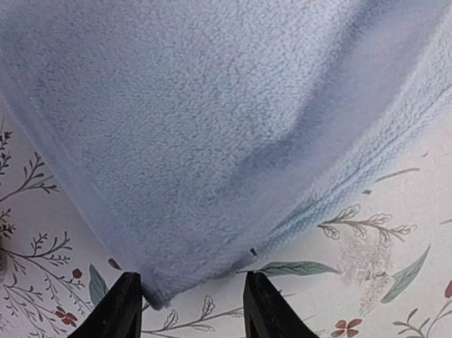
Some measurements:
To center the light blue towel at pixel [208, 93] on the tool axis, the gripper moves 5 mm right and 61 mm up.
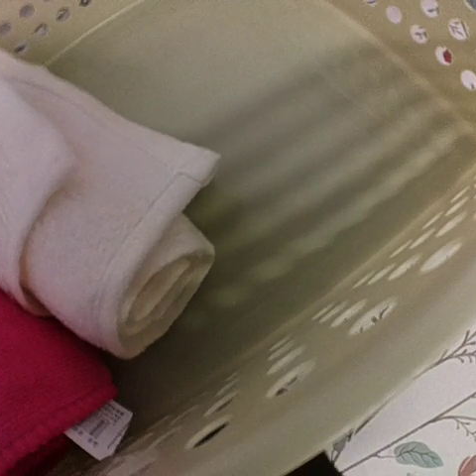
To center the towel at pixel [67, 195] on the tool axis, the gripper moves 46 mm left and 63 mm up.
